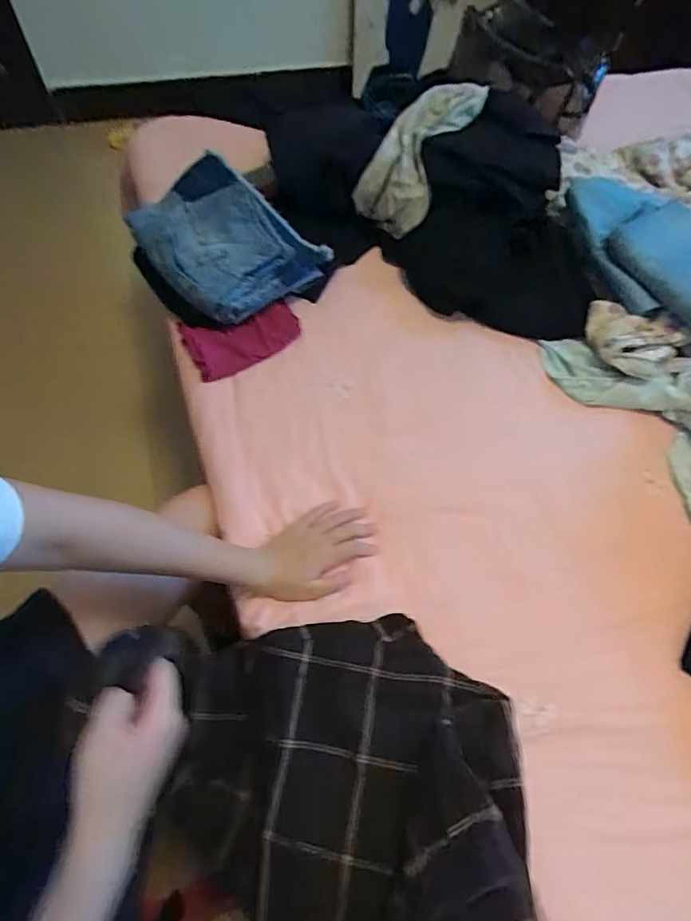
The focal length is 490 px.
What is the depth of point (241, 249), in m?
0.711
